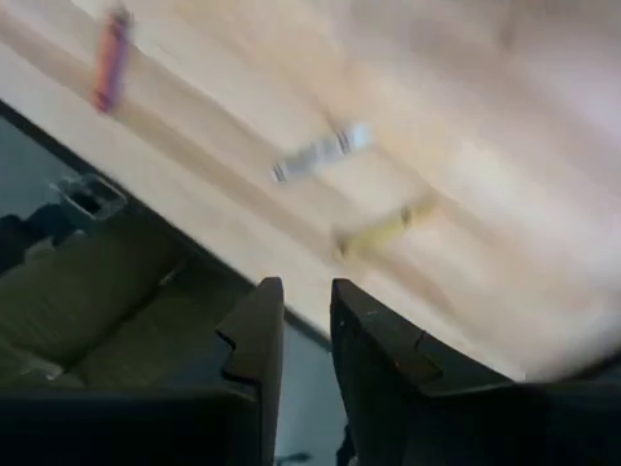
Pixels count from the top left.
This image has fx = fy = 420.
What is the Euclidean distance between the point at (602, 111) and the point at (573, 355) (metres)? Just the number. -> 0.191
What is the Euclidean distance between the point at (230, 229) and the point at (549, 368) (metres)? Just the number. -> 0.295
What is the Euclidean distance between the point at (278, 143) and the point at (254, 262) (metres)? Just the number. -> 0.125
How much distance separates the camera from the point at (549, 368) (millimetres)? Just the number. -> 359
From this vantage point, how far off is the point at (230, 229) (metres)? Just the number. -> 0.392
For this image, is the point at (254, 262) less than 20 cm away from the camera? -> no
